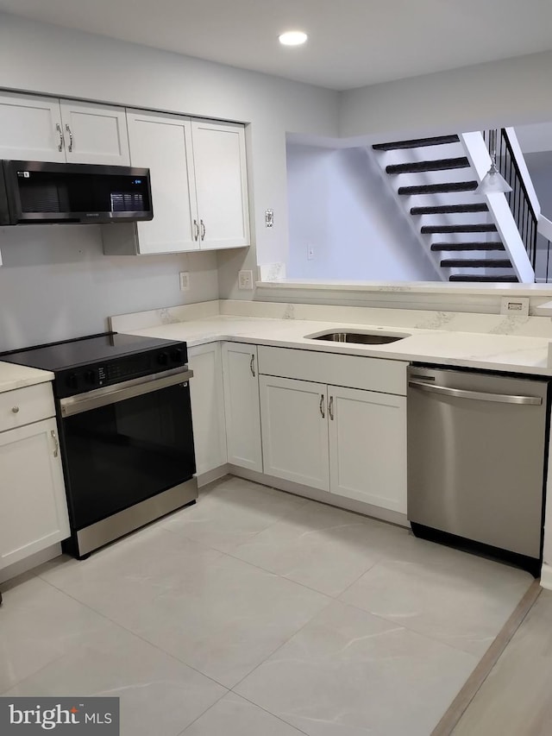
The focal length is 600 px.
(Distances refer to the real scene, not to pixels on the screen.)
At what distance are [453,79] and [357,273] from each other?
2.04 metres

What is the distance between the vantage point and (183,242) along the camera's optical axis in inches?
136

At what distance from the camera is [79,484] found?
8.88 ft

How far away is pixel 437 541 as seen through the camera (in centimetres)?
280

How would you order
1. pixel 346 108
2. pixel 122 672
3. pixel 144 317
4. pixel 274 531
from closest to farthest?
pixel 122 672, pixel 274 531, pixel 144 317, pixel 346 108

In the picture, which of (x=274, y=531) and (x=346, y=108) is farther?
(x=346, y=108)

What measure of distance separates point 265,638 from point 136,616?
20.8 inches

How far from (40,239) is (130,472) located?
49.5 inches

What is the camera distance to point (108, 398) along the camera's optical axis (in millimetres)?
2762

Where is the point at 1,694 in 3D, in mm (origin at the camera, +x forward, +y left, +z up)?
(1966, 894, -1061)

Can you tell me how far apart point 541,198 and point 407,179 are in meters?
3.64

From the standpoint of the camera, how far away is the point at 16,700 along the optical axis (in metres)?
1.94

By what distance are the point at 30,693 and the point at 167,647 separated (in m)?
0.46

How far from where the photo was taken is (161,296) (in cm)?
376

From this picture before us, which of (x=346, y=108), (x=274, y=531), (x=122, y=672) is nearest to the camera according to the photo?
(x=122, y=672)

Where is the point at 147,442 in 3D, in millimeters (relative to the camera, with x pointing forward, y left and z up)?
(3000, 640, -368)

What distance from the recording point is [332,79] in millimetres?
3924

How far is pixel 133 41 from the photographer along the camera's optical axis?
3053 mm

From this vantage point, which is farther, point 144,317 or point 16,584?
point 144,317

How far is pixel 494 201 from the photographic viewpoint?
580 cm

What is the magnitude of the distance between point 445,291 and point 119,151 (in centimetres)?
183

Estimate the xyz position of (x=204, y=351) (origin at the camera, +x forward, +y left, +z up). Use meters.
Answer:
(3.34, 0.39, 0.09)

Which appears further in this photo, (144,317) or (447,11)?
(144,317)
